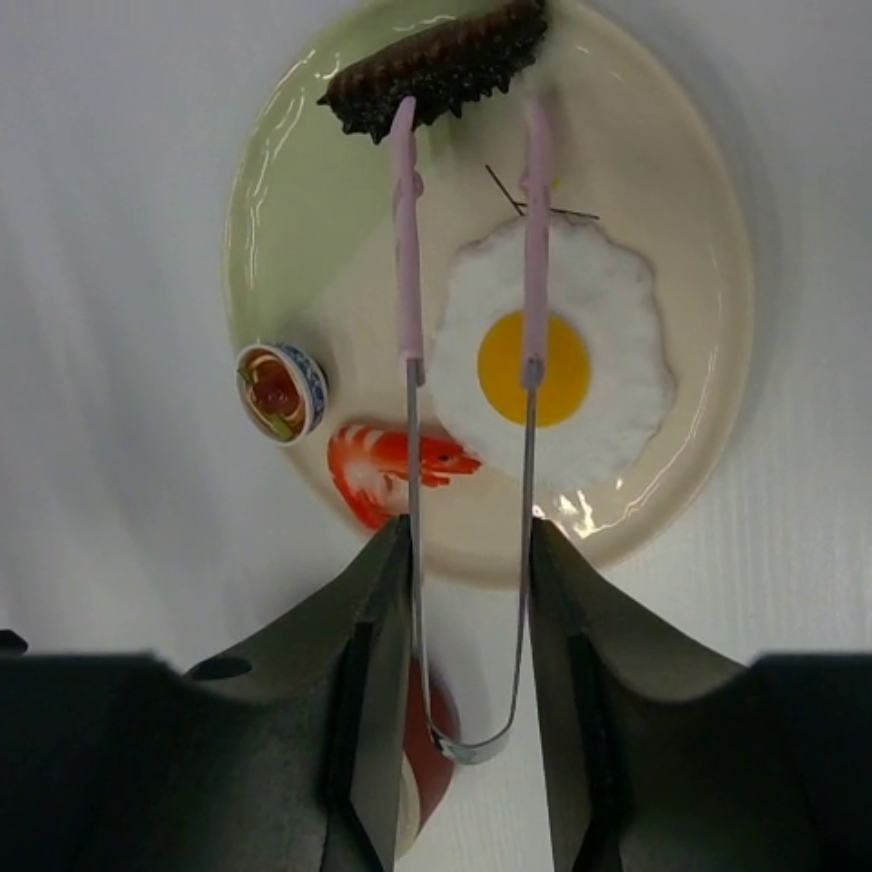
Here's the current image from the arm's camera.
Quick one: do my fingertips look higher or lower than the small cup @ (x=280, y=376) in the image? Lower
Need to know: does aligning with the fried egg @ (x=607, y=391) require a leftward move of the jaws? No
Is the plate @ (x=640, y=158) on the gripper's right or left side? right
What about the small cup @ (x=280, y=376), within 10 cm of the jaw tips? No
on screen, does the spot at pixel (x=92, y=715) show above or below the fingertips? Below
